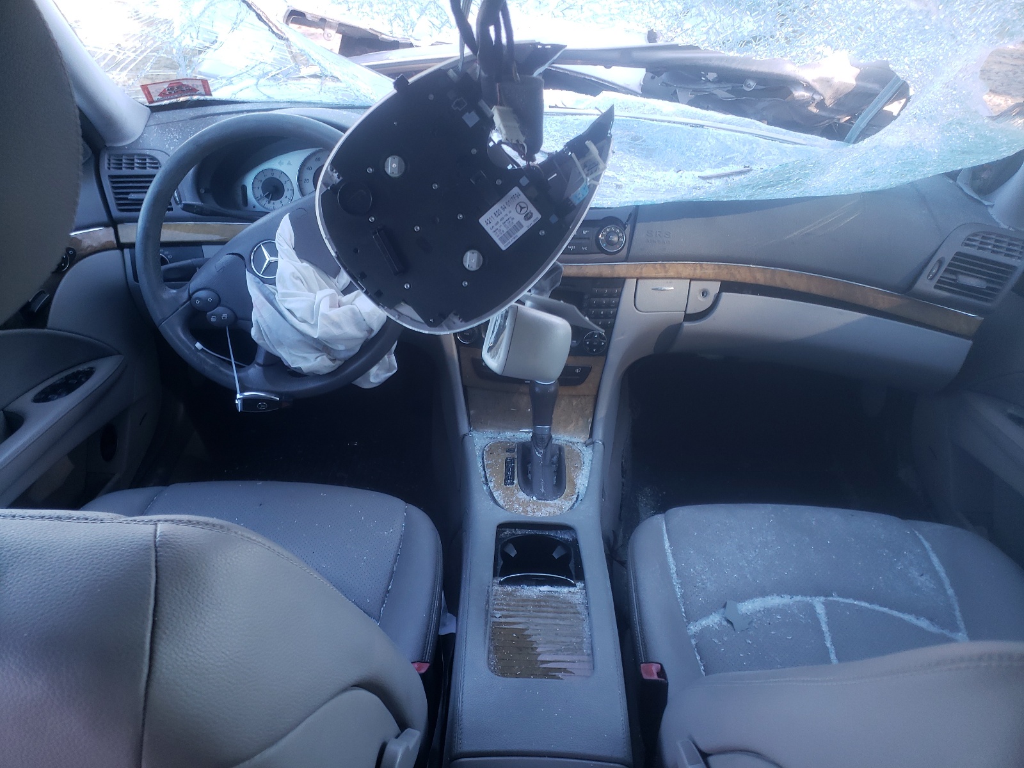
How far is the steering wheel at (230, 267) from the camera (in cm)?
108.1
